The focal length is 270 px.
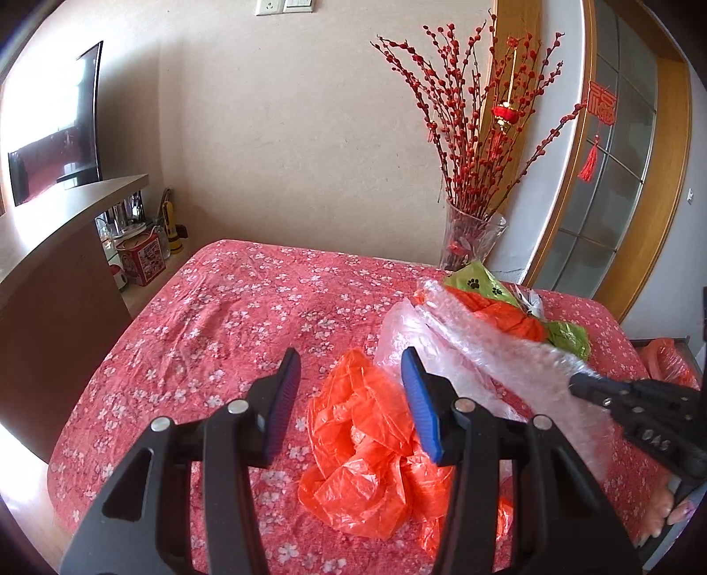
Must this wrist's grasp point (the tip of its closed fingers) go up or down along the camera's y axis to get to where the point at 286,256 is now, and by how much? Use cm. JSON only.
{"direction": "up", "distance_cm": 7.6}

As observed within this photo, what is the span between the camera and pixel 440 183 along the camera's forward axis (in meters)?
0.751

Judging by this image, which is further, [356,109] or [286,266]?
[356,109]

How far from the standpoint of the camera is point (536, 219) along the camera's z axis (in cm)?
77.9

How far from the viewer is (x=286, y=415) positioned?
86mm

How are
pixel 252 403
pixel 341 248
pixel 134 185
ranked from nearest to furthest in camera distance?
pixel 252 403 < pixel 134 185 < pixel 341 248

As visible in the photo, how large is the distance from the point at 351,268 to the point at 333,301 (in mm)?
69

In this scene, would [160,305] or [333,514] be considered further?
[160,305]

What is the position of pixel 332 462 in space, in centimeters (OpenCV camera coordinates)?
(-1.1, 10.4, 13.9)

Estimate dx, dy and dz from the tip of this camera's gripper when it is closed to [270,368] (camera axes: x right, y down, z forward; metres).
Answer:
(-0.063, 0.027, 0.068)

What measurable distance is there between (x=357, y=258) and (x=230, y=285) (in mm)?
163

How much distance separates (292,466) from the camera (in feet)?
0.459

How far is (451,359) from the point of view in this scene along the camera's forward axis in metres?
0.168

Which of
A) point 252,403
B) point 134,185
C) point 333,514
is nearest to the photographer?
point 252,403

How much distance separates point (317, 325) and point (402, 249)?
0.704 metres

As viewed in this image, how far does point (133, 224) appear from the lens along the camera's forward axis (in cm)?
74.3

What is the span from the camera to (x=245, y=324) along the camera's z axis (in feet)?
0.770

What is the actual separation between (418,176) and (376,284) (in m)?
0.573

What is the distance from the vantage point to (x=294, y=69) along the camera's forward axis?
0.560m

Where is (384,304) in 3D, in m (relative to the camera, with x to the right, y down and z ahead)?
(0.034, 0.016, 0.282)

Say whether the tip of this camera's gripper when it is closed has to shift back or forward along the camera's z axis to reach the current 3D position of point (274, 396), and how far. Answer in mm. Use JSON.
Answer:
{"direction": "back", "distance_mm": 49}

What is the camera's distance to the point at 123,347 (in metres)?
0.181

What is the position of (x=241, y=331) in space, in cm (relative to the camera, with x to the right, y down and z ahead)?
(-9.8, 3.7, 22.8)

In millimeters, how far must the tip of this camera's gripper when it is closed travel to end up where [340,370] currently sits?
59

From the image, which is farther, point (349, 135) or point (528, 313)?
point (349, 135)

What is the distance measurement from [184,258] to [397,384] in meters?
0.983

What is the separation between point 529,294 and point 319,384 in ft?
0.911
